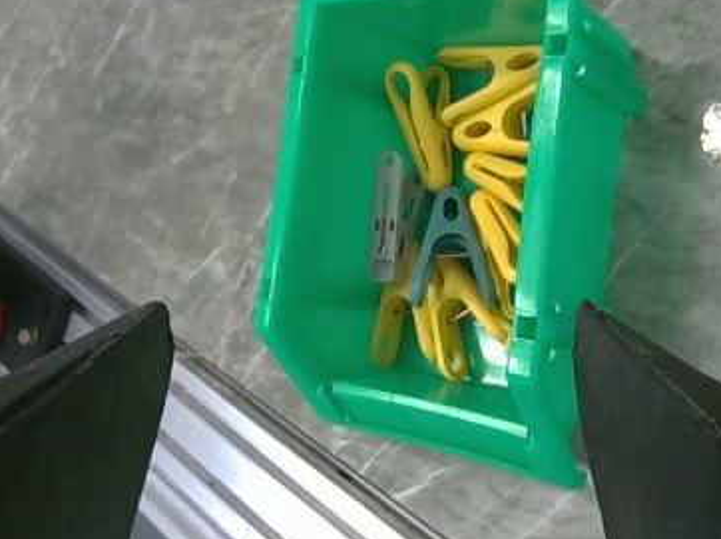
The distance from the camera to the surface at (694, 267) is 29 cm.
From the surface at (245, 488) to the surface at (690, 68) it is 30 cm.
Relative to the camera, the surface at (369, 219) sits at a depth of 34 cm.
In this image, the depth of the surface at (108, 90) is roughly 53 cm.
When the surface at (245, 488) and the surface at (20, 160) are compared by camera distance, the farther is the surface at (20, 160).
